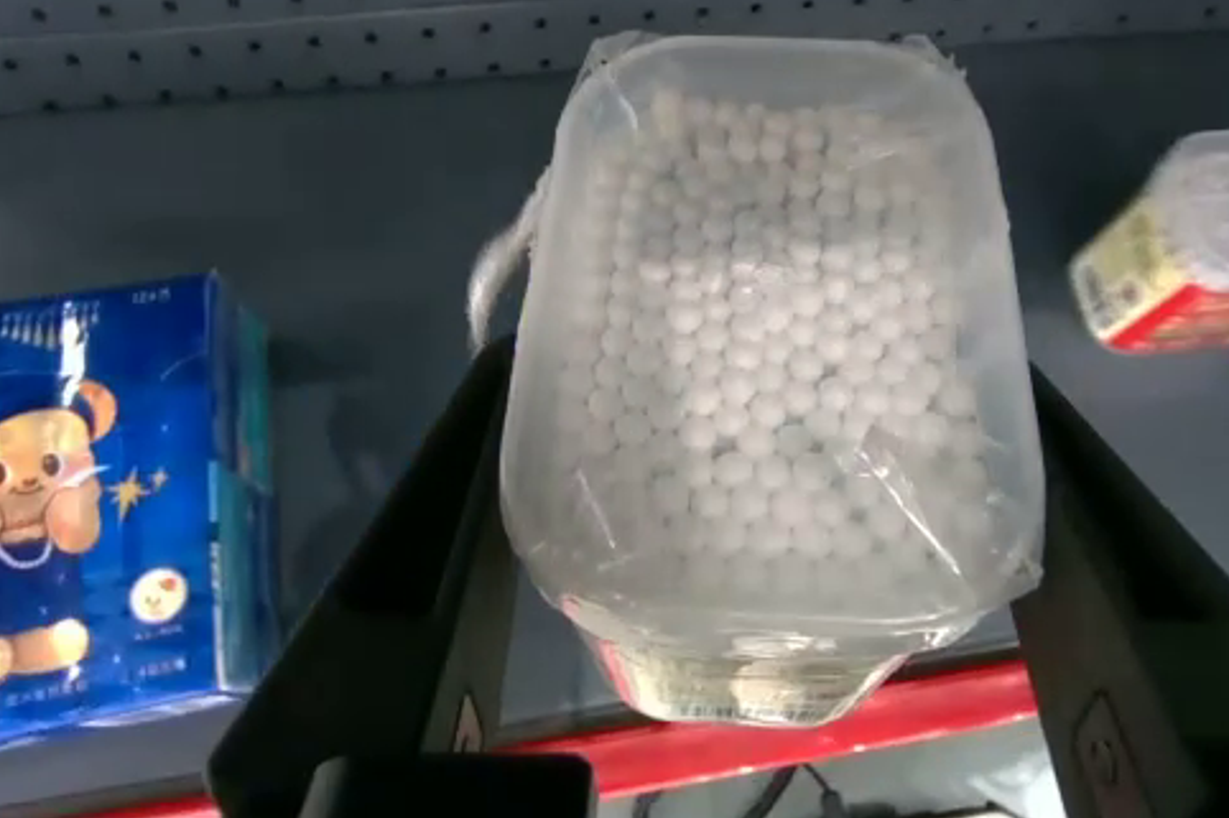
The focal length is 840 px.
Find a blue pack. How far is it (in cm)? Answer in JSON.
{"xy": [75, 605], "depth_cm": 25.8}
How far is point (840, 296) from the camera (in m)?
0.11
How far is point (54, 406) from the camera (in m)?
0.28
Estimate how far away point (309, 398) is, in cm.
34.4
